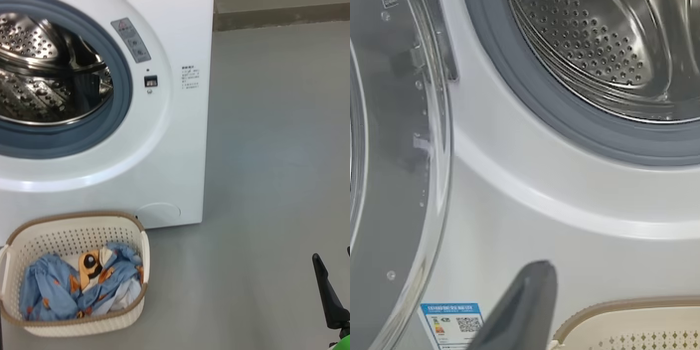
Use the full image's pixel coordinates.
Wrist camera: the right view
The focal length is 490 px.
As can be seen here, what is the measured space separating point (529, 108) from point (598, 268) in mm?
186

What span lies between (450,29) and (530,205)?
17.2 centimetres

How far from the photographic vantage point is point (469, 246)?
0.53 metres

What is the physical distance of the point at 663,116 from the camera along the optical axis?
46.1cm

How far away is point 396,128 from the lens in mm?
351

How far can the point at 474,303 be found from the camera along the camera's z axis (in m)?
0.57

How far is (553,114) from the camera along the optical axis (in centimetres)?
45.0

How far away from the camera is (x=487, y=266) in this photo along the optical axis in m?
0.54

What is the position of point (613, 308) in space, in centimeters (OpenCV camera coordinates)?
(9.3, 14.5, 52.5)

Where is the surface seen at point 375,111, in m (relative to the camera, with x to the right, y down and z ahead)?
(-0.091, -0.039, 0.346)

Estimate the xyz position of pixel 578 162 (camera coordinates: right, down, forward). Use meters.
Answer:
(0.050, -0.011, 0.475)

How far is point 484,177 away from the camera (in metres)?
0.48

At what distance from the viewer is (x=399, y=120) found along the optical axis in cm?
35.1

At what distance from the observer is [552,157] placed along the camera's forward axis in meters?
0.48

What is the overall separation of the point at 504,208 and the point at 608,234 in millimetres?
104
